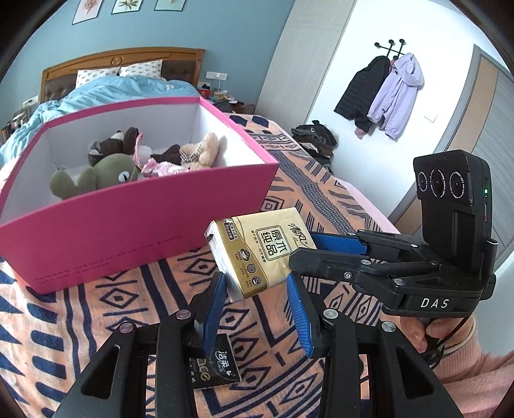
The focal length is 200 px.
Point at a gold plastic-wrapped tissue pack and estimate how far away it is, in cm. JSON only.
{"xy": [260, 251], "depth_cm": 12.2}
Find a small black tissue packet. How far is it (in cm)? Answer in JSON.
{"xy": [218, 370], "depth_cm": 12.1}
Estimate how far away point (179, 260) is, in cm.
19.5
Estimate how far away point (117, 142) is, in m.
0.21
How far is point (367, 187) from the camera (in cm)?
133.2
